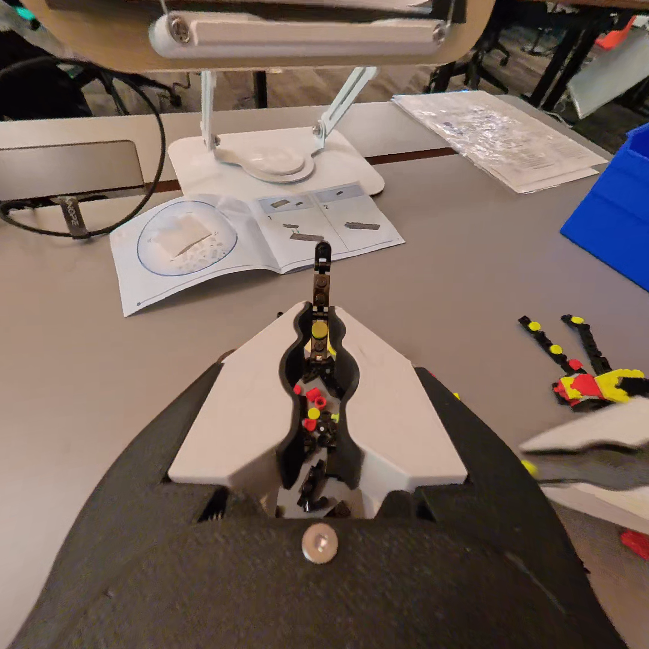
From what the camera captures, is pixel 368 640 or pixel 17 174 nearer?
pixel 368 640

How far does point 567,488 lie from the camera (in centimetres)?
15.3

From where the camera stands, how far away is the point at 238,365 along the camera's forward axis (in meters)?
0.094

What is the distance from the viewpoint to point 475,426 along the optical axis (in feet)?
0.244

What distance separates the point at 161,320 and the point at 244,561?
22.1 cm

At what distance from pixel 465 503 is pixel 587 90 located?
11.464 ft

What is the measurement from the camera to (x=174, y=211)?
0.274 meters

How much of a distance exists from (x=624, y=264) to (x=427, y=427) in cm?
38.7

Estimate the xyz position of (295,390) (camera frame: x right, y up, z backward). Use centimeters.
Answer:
(-2.0, -4.6, -20.5)

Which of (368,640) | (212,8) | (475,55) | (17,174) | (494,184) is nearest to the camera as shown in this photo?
(368,640)

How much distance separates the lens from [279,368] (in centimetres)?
9.4

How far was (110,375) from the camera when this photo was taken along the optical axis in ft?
0.664

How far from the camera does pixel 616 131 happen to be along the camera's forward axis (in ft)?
8.155

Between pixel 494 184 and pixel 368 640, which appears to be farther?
pixel 494 184

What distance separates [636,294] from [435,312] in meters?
0.225

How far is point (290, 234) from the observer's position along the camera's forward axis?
0.297 meters

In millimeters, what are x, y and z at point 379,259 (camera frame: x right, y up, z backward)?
(54, 63, -299)

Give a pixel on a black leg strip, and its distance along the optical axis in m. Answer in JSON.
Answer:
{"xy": [321, 289], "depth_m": 0.150}
